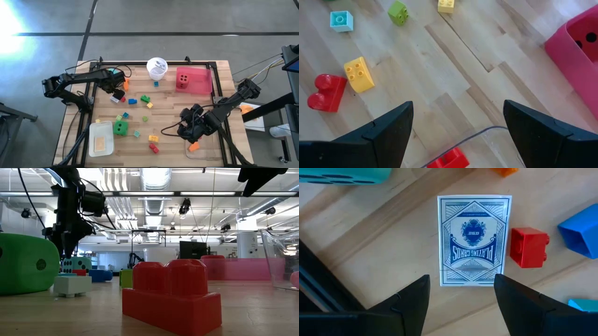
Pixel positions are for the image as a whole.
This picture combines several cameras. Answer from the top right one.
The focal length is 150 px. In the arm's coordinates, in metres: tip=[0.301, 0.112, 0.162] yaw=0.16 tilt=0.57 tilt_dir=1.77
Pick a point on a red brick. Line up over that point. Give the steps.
Red brick: at (326, 93)
Spot straight below the gripper: (456, 113)
Offset right in the picture ≈ -0.218 m
Offset up in the picture ≈ 0.031 m
Picture right, in the arm's axes = (cos(yaw), sin(yaw)) = (cos(0.16), sin(0.16)) = (0.987, 0.159)
Picture up, in the arm's axes = (-sin(yaw), cos(yaw)) = (-0.159, 0.987)
Move = offset right · picture right + offset up · picture up = -0.218 · (0.987, 0.159) + 0.031 · (-0.159, 0.987) = (-0.220, -0.004) m
New position = tip + move = (0.301, 0.112) + (-0.220, -0.004) = (0.081, 0.108) m
Distance to move = √((-0.220)² + (-0.004)²) = 0.220 m
Lined up to begin with (within 0.02 m)? 0.220 ≥ 0.02, so no
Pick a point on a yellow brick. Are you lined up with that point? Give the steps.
Yellow brick: at (358, 74)
Spot straight below the gripper: (456, 113)
Offset right in the picture ≈ -0.172 m
Offset up in the picture ≈ 0.066 m
Picture right, in the arm's axes = (cos(yaw), sin(yaw)) = (cos(0.16), sin(0.16)) = (0.987, 0.159)
Picture up, in the arm's axes = (-sin(yaw), cos(yaw)) = (-0.159, 0.987)
Move = offset right · picture right + offset up · picture up = -0.172 · (0.987, 0.159) + 0.066 · (-0.159, 0.987) = (-0.180, 0.038) m
New position = tip + move = (0.301, 0.112) + (-0.180, 0.038) = (0.121, 0.150) m
Distance to move = √((-0.180)² + 0.038²) = 0.184 m
Lined up (within 0.02 m)? 0.184 ≥ 0.02, so no
